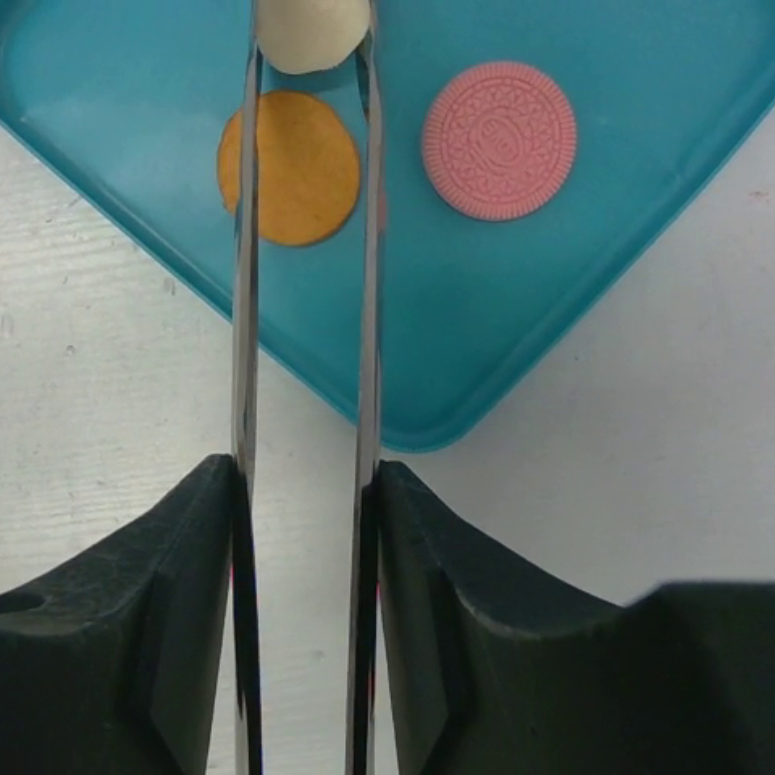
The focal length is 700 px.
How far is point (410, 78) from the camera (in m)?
0.206
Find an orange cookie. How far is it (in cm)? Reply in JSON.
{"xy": [309, 154], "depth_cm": 20.1}
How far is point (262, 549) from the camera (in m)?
0.231
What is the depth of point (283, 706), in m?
0.240
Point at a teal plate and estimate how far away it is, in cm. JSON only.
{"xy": [108, 76], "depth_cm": 20.6}
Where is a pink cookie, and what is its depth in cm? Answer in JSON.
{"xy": [499, 138], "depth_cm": 20.3}
